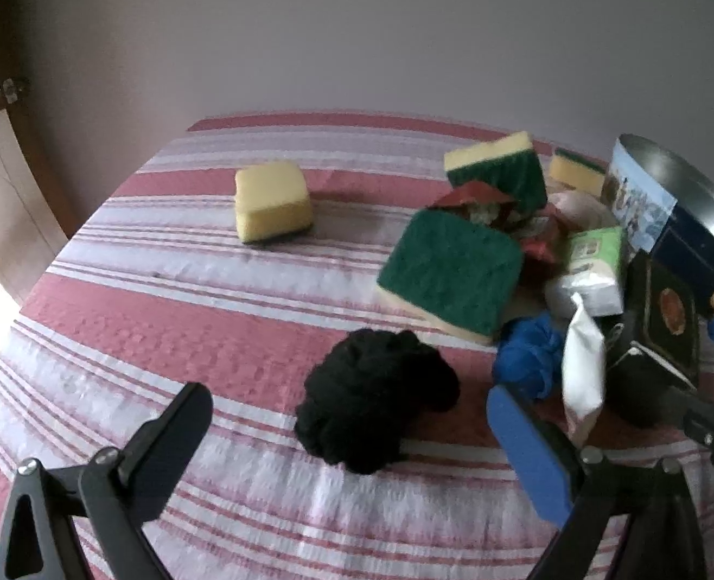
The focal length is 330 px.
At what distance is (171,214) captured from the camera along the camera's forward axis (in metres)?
0.263

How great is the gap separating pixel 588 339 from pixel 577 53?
0.412 meters

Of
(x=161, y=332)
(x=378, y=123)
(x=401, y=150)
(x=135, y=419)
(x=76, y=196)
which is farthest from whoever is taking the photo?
(x=76, y=196)

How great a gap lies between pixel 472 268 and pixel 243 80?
1.437 ft

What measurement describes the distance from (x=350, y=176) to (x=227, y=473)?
0.252m

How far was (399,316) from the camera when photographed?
0.615ft

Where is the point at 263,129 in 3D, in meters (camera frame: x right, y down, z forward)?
(-0.119, -0.205, 0.383)

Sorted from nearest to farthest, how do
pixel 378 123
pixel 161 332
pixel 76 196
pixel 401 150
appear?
pixel 161 332 → pixel 401 150 → pixel 378 123 → pixel 76 196

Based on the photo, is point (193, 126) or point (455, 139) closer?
point (455, 139)

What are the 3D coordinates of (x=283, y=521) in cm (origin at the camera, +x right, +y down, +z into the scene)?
(-3.0, 9.8, 11.5)

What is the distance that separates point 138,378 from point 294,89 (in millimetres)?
417

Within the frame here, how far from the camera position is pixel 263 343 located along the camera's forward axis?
0.176m

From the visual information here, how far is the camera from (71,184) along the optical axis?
562mm

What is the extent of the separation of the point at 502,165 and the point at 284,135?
0.882 ft

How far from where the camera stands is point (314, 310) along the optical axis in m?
0.191

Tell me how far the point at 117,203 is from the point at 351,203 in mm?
259

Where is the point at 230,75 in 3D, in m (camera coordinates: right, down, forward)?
(-0.182, -0.314, 0.393)

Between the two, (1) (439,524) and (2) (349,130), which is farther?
(2) (349,130)

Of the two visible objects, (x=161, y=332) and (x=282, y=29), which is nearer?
(x=161, y=332)

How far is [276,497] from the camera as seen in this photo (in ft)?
0.400

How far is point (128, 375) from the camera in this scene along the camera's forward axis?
0.159 metres

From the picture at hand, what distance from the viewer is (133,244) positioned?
9.37 inches

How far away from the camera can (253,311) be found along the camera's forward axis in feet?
0.626
